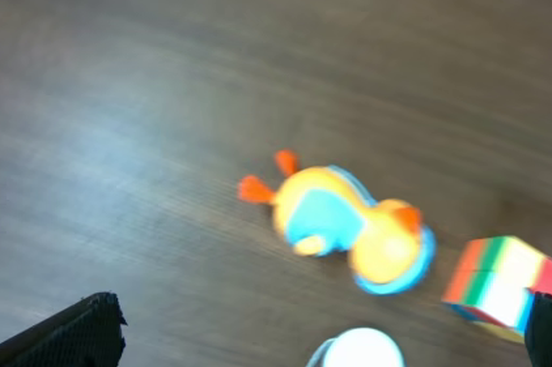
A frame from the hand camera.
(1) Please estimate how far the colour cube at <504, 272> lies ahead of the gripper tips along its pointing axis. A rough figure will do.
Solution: 0.13 meters
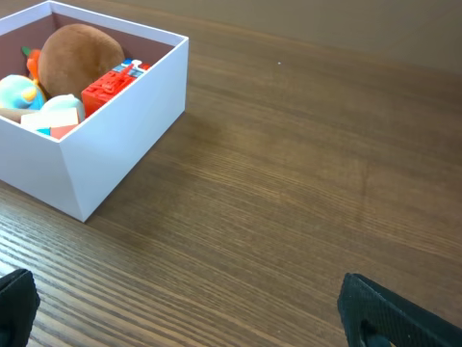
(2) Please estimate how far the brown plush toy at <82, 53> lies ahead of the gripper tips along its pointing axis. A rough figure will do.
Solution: 0.27 meters
